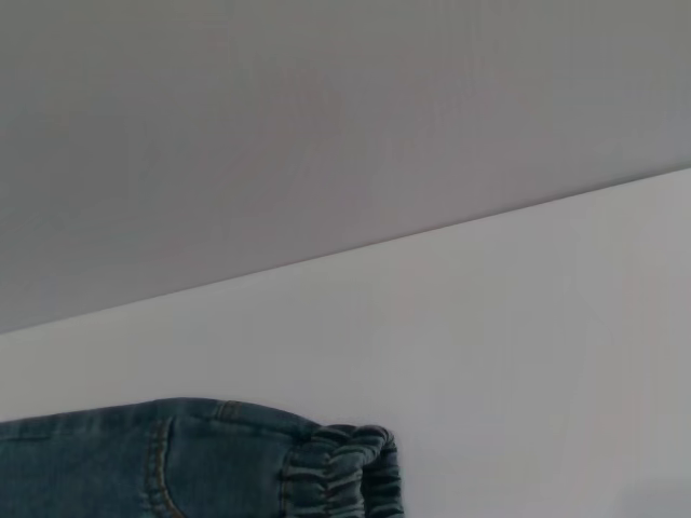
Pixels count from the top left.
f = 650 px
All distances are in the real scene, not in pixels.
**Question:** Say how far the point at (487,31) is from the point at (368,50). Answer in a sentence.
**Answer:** It comes to 59 millimetres.

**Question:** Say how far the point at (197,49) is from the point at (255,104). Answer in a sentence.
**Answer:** It comes to 42 millimetres.

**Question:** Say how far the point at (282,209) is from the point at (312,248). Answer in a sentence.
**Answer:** It comes to 47 millimetres.

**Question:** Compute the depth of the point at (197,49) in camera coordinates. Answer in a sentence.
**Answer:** The point at (197,49) sits about 308 millimetres away.

